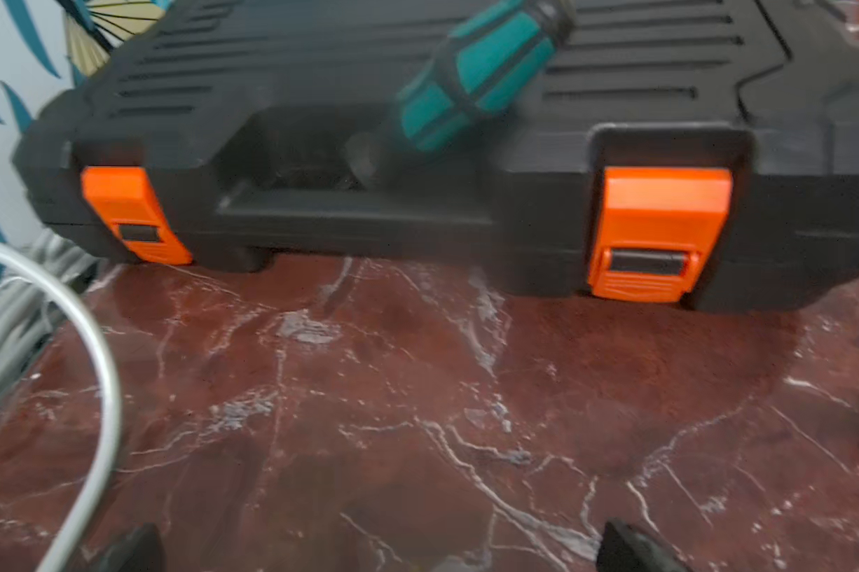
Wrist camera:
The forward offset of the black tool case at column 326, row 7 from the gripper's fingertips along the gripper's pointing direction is 24.2 cm.
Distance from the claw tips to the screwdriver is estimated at 13.0 cm.
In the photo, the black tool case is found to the left of the gripper.
